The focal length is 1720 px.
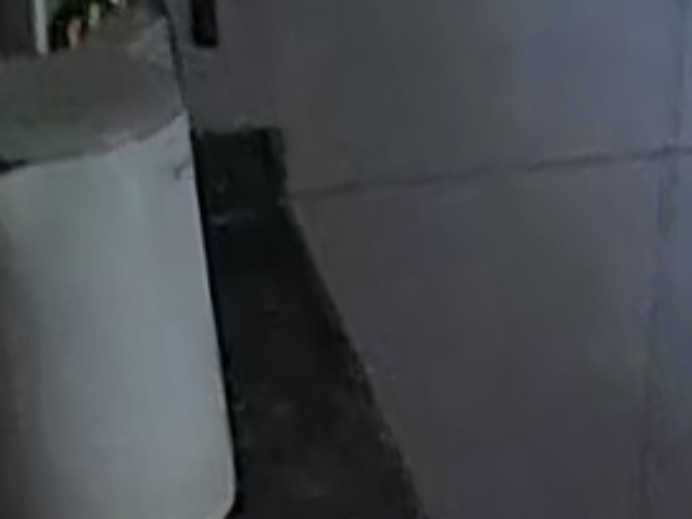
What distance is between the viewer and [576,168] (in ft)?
4.135

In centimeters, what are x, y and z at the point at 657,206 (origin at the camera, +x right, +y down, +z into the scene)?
(24.1, -4.1, 131.8)

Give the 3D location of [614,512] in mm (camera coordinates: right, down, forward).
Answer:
(231, 219, 1477)

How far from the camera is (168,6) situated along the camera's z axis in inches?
39.60

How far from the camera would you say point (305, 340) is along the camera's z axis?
1293 mm

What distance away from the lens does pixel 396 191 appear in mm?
1271

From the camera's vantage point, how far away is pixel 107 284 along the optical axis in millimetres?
925

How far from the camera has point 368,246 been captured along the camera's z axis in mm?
1290

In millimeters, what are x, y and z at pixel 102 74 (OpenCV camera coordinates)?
(-117, -90, 857)

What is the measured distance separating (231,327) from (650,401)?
385mm

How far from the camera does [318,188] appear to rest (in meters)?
1.252

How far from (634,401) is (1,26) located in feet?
2.103

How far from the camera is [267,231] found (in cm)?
126.0

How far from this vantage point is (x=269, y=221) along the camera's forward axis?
1.253 meters

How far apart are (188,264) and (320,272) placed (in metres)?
0.351
